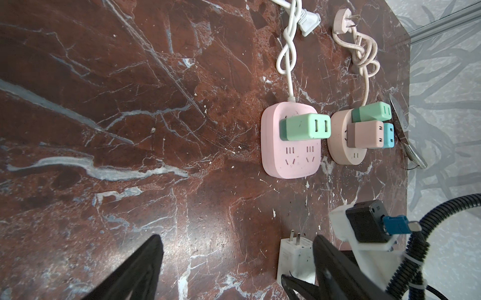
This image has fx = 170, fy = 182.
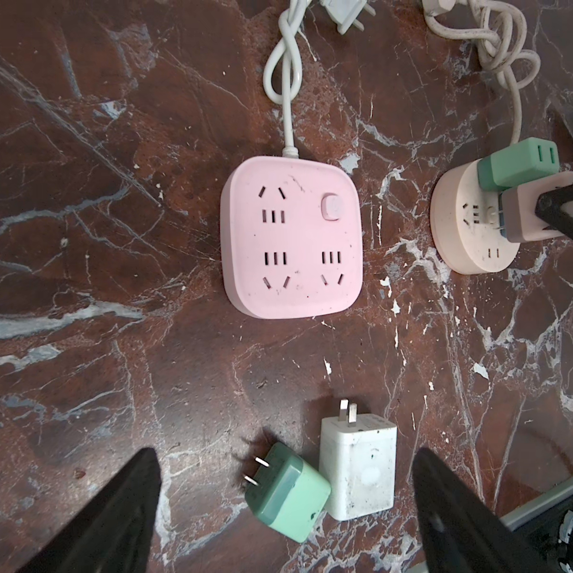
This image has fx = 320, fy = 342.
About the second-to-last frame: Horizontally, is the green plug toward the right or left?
right
